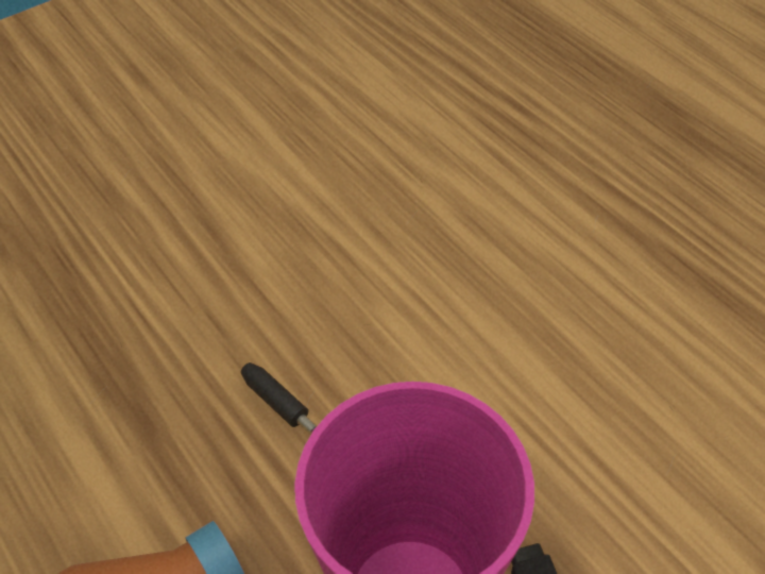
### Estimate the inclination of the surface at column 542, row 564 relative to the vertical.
Approx. 90 deg.

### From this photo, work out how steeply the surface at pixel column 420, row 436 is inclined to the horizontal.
Approx. 84 deg.

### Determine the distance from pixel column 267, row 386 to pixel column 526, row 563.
Approx. 0.151 m.

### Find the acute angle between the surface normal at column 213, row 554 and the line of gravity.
Approx. 13 deg.

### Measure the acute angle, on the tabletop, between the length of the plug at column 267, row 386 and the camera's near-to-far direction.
Approx. 44 deg.

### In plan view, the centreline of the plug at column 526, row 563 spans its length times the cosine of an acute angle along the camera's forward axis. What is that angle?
Approx. 15 deg.

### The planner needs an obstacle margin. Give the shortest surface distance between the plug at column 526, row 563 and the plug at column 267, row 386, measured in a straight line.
Approx. 0.108 m.

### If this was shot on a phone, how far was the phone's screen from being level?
Approx. 39 deg.

